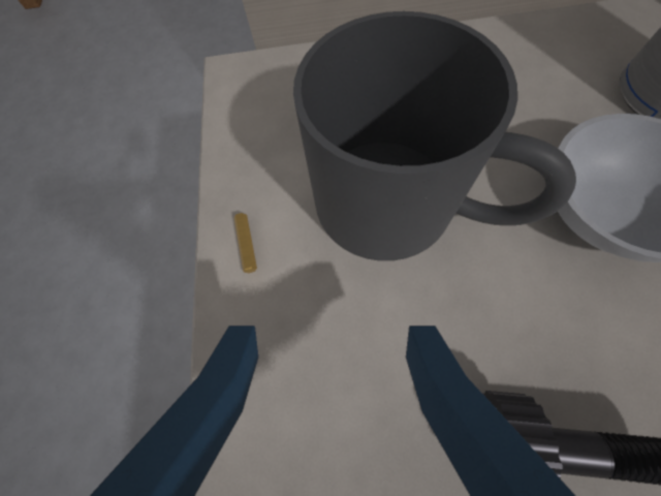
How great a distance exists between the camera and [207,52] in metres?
1.483

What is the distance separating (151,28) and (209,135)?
1.846 m

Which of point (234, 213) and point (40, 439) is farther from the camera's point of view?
point (40, 439)

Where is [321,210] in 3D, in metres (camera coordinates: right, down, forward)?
(-0.005, -0.019, 0.167)

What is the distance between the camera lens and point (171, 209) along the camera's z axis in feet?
3.832

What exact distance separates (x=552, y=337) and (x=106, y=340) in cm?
118.1

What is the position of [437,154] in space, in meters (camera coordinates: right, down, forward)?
(0.063, -0.055, 0.191)

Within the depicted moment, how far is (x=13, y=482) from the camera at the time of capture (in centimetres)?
86.6

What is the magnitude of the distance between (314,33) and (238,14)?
4.284 ft

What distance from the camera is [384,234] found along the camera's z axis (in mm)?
149

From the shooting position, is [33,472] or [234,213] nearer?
[234,213]

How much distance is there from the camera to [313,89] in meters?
0.142

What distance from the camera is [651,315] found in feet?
0.530

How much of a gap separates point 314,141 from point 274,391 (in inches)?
4.65

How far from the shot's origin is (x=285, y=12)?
0.547 metres

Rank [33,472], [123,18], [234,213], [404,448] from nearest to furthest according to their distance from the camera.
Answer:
[404,448]
[234,213]
[33,472]
[123,18]

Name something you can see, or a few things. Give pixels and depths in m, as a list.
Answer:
- bolt (580, 444): 0.121 m
- bowl (617, 185): 0.186 m
- mug (410, 119): 0.185 m

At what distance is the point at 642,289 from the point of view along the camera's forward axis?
16.6 cm
